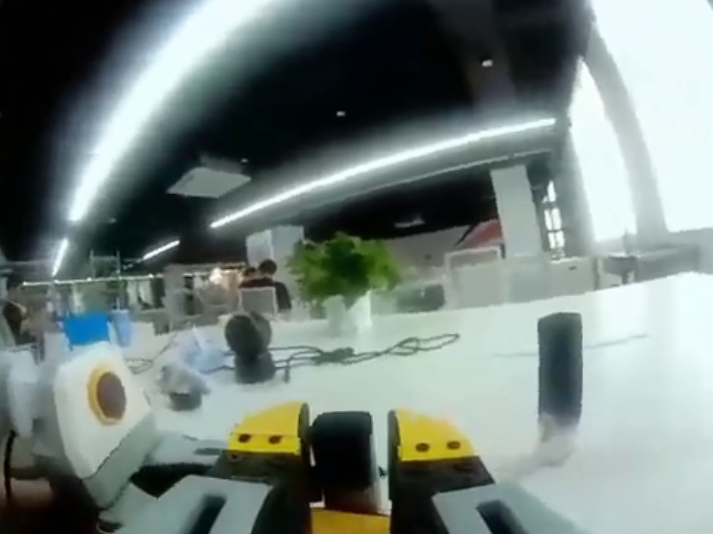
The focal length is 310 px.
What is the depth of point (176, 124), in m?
2.494
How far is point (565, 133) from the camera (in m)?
3.311
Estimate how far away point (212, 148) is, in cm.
310.3
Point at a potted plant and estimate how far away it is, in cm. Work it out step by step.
Position in the image: (338, 271)
Edge pixels: (314, 304), (381, 241)
Span in the image = √((381 − 314)² + (304 − 241)²) = 92 px
Physical span ≈ 27.1 cm
Depth = focal length × physical span ÷ span in the image = 310 × 27.1 ÷ 92 = 91.3 cm
